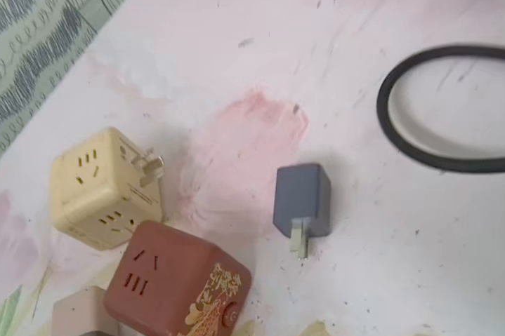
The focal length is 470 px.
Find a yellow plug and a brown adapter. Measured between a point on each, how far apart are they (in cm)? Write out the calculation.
Yellow plug: pixel (105, 173), depth ~ 30.8 cm
Brown adapter: pixel (180, 285), depth ~ 24.8 cm
Offset in the image plane ~ 8.2 cm
Depth offset = 30.8 - 24.8 = 6.0 cm
Total distance = sqrt(offset in the image plane**2 + depth offset**2) = sqrt(8.2**2 + 6.0**2) = 10.2 cm
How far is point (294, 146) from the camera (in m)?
0.319
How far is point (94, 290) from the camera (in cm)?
32.2
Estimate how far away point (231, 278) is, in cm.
27.0
